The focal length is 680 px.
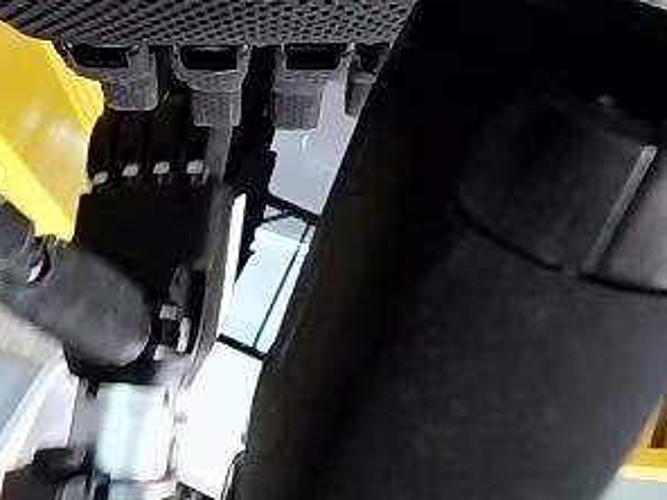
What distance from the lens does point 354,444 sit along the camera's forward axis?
0.225ft

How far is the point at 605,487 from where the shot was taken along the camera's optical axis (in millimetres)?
71

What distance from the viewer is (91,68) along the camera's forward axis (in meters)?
0.114

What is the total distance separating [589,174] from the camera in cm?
5.3

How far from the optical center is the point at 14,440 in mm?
1067

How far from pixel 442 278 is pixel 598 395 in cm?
1.8

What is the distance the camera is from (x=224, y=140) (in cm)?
26.9

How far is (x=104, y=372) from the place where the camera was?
289mm

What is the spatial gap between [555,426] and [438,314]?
1.5 centimetres

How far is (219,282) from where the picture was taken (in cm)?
28.8

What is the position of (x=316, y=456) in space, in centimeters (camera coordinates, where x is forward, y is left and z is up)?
(7.2, 0.2, -2.1)

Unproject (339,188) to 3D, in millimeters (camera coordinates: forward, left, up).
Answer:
(68, 0, 6)

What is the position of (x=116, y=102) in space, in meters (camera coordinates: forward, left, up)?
(0.130, 0.043, 0.029)

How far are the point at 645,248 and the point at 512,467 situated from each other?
25 mm

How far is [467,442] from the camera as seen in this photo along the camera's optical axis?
6.6cm
